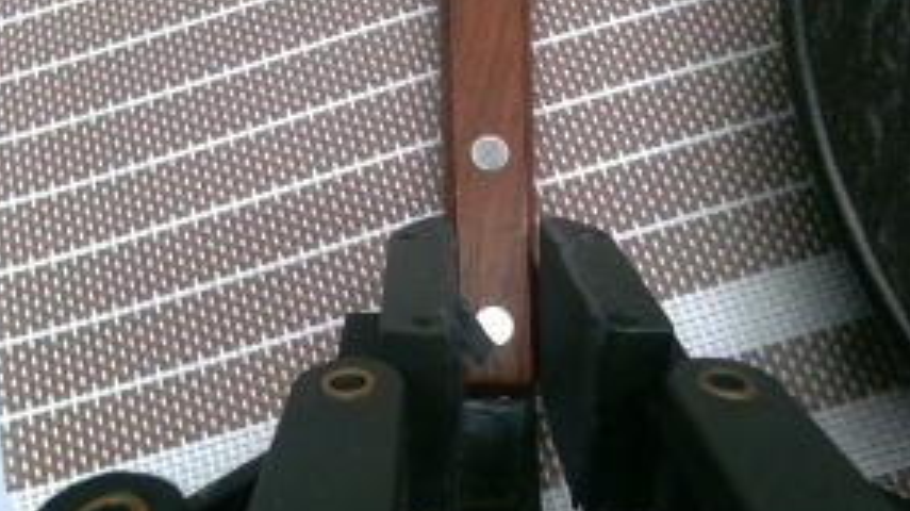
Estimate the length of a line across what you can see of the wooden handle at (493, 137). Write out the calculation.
Real size ≈ 1.3 cm
Edges: (445, 139), (531, 137)
Size in the image = √((531 − 445)² + (139 − 137)²) = 86 px
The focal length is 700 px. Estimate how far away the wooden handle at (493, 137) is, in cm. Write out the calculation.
Depth = focal length × real size ÷ size in the image = 700 × 1.3 ÷ 86 = 10.6 cm
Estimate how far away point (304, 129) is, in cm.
12.4
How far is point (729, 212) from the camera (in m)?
0.113
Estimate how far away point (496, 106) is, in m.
0.101
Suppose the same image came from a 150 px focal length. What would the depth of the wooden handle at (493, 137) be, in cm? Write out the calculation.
Depth = focal length × real size ÷ size in the image = 150 × 1.3 ÷ 86 = 2.3 cm
